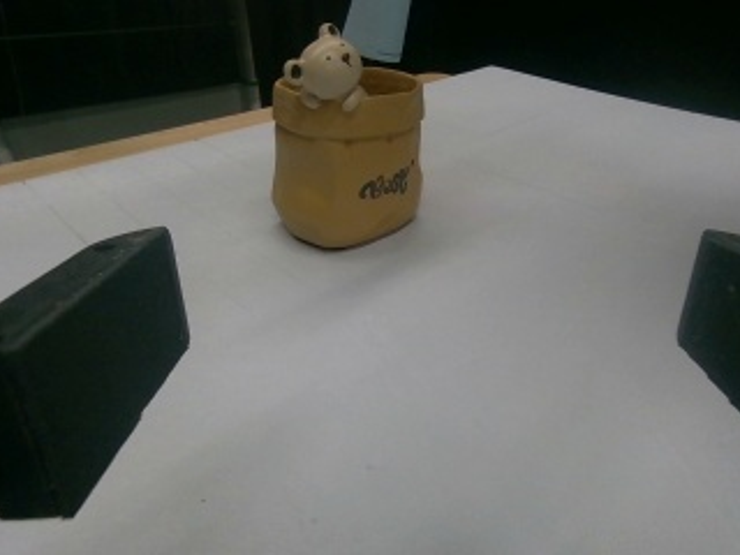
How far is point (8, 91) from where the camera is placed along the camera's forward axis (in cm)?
140.5

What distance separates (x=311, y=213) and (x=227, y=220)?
6.6cm

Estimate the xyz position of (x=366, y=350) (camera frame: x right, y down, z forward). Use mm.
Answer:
(-1, 30, 206)

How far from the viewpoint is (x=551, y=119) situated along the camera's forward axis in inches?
17.99

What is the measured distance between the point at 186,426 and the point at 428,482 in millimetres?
85

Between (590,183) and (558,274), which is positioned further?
(590,183)

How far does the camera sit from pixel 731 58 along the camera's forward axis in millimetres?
552

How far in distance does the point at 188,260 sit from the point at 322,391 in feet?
0.39

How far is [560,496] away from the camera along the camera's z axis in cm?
15.0

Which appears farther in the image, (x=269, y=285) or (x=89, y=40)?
(x=89, y=40)

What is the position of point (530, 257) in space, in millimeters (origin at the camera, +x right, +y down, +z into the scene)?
(86, -10, 262)

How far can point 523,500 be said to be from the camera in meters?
0.15

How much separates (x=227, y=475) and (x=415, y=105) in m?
0.19

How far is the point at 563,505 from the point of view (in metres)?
0.15

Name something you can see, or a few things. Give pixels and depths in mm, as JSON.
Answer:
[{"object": "pot", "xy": [345, 163], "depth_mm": 243}]

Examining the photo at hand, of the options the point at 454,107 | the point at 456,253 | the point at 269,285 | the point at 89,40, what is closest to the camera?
the point at 269,285

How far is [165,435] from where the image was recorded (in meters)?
0.17

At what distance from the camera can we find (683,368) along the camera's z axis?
0.19 metres
